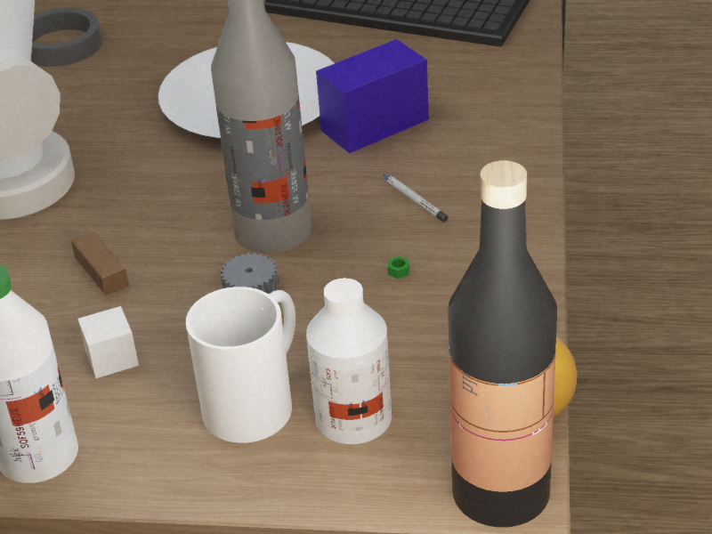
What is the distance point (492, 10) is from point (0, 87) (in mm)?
607

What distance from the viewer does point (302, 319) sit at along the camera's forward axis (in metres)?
1.287

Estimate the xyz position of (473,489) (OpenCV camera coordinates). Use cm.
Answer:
(8.8, 16.7, 107.0)

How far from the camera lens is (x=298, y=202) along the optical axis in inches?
52.94

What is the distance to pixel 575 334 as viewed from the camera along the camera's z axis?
2220 mm

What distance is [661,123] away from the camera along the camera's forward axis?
8.728 feet

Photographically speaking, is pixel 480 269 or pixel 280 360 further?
pixel 280 360

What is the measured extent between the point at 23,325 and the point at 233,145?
0.999 feet

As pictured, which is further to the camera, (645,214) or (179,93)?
(645,214)

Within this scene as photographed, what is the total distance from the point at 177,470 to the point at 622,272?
1.321 m

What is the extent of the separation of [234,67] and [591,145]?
1.473m

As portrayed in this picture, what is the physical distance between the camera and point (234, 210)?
1.354m

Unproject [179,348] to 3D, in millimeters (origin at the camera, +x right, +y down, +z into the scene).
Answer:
(-156, 72, 1266)

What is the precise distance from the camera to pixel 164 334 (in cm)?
128.2

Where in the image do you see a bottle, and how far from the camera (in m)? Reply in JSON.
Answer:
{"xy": [349, 366], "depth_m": 1.108}

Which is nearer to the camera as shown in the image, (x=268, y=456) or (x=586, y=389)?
(x=268, y=456)

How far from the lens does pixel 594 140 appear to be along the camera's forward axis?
103.55 inches

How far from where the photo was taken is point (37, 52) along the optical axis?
1.655 meters
